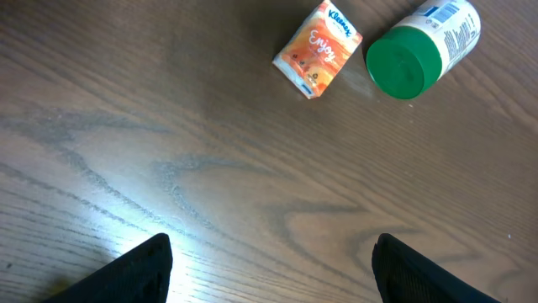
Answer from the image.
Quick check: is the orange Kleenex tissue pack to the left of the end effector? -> Nope.
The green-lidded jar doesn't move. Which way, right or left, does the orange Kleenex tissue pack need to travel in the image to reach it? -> Right.
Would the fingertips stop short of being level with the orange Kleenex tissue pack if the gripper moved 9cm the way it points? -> Yep.
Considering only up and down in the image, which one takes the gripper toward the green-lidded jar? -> Up.
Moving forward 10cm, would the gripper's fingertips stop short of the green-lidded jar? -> Yep.
